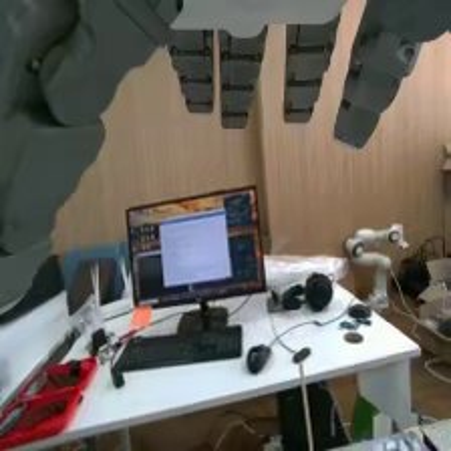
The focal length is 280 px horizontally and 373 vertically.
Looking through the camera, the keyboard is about 961 millimetres away.
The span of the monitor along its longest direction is 525 millimetres.
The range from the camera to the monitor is 1096 millimetres.
